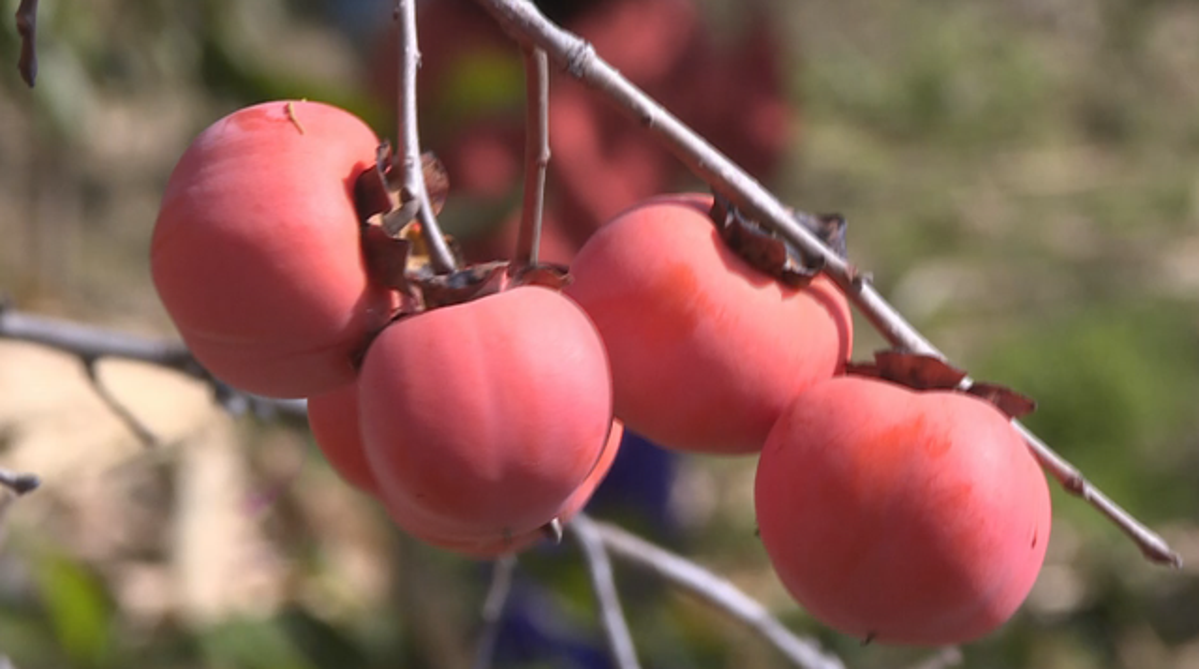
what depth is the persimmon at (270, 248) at 37.8 centimetres
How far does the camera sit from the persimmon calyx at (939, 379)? 41.2 centimetres
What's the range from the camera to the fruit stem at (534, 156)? 42.4 centimetres
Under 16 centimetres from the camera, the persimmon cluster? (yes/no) no
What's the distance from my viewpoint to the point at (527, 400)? 37.4 centimetres
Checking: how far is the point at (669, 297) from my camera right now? 40.7 centimetres
